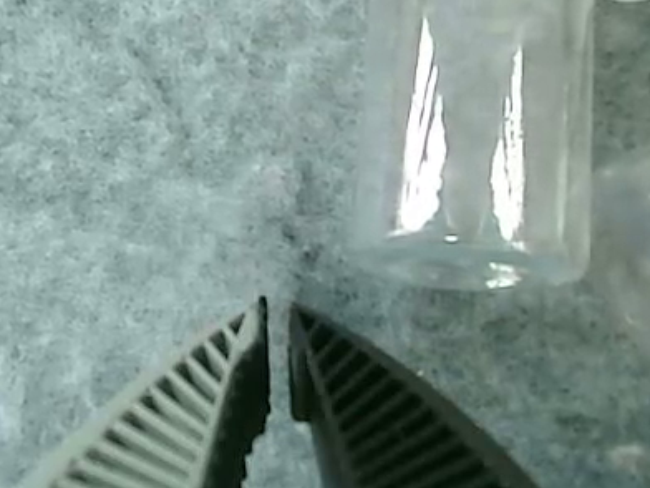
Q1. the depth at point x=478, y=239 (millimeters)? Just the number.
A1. 125

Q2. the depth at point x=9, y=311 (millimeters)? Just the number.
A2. 150

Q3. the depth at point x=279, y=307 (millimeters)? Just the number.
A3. 145

